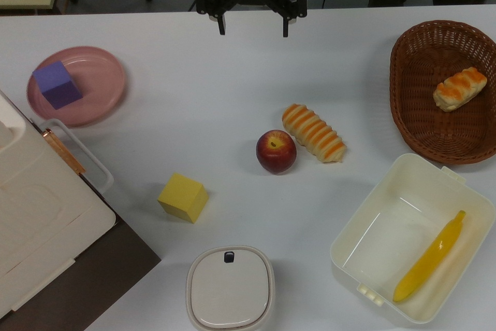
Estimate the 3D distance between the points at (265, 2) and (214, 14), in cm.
7.7
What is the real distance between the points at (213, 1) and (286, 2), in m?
0.10
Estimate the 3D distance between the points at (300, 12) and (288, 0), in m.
0.03
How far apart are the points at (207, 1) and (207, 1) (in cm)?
0.1
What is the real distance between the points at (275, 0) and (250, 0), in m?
0.03
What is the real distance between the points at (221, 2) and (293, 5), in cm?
9.8
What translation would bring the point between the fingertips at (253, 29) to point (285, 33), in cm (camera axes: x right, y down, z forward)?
4.8, 0.8, -0.7
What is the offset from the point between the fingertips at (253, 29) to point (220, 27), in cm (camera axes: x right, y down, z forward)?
-4.5, 0.4, -2.1
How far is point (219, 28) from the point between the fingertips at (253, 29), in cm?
5.1
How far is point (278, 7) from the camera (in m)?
0.62
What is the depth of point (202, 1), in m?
0.61
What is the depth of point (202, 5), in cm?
62.2
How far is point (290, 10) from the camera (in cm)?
64.1
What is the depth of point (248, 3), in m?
0.62
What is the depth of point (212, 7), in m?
0.63
